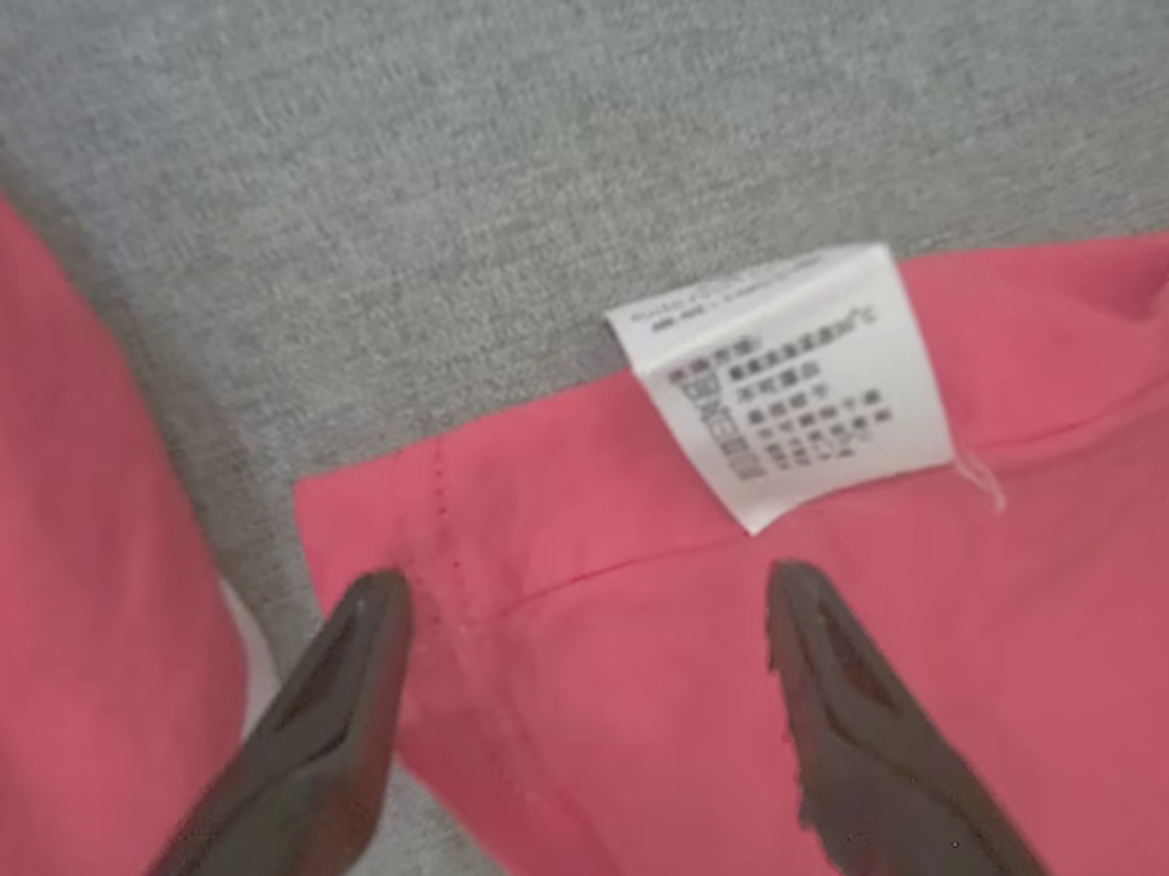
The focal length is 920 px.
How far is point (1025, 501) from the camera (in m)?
0.124
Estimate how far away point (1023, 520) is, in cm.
12.4
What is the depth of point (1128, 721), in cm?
13.2
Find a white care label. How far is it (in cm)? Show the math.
Pixel: (774, 353)
Opposite edges: (669, 426), (920, 338)
Size in the image = √((920 - 669)² + (426 - 338)²) = 266 px
Real size ≈ 2.5 cm
Distance from the camera = focal length · real size / size in the image = 920 · 2.5 / 266 = 8.6 cm
